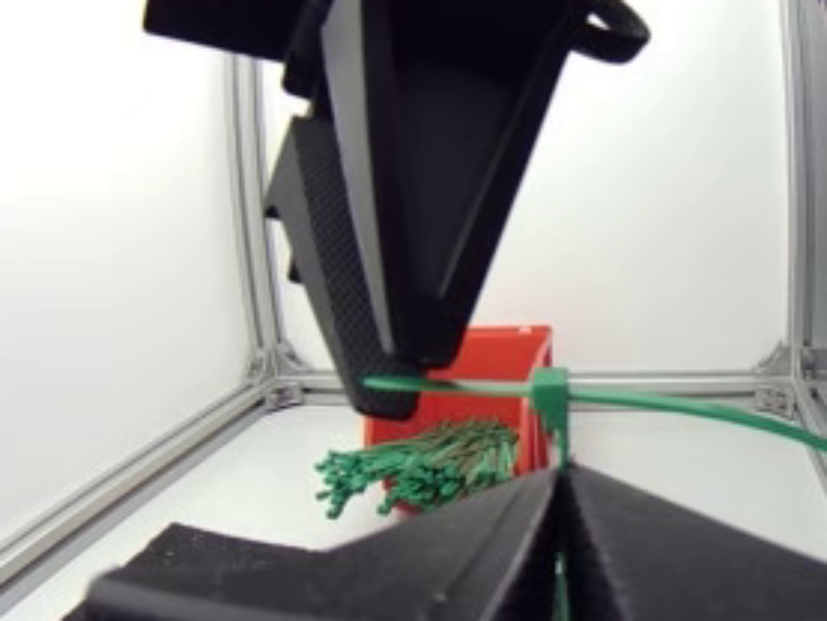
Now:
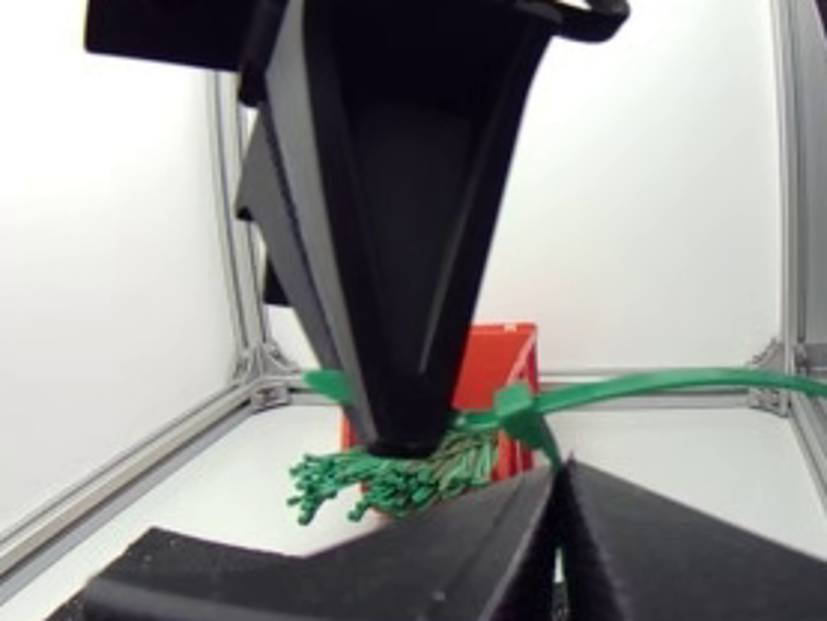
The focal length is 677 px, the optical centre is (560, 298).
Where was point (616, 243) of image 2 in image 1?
[627, 249]
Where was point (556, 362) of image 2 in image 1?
[568, 365]
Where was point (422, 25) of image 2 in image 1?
moved
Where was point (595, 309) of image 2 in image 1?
[606, 313]
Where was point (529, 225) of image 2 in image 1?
[543, 231]
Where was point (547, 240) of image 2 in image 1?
[560, 245]
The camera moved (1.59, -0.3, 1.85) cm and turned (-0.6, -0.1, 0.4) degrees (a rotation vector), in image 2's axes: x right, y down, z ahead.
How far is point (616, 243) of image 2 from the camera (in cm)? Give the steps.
Match in image 1: (627, 249)
Lens distortion: small
Corrected for the turn = (627, 249) rotated by (0.6, 0.1, -0.4) degrees = (628, 241)
Shift in x = 628 - 616 = 12 px
Pixels from centre = 628 - 560 = 68 px
Depth = (focal length * move right - pixels from centre * move ahead) / shift = (677 * 1.59 - 68 * 1.85) / 12 = (1076.43 - 125.8) / 12 = 950.63 / 12 = 79.2 cm
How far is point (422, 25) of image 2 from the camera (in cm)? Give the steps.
Match in image 1: it moved, so can't triangulate
Depth ~ 10.9 cm
